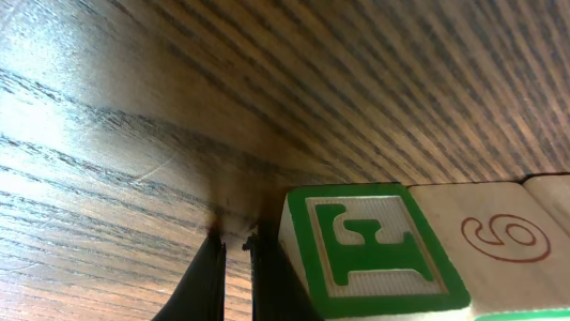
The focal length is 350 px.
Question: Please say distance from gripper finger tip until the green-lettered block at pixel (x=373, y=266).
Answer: about 0.039 m

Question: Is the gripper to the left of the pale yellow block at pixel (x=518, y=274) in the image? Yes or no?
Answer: yes

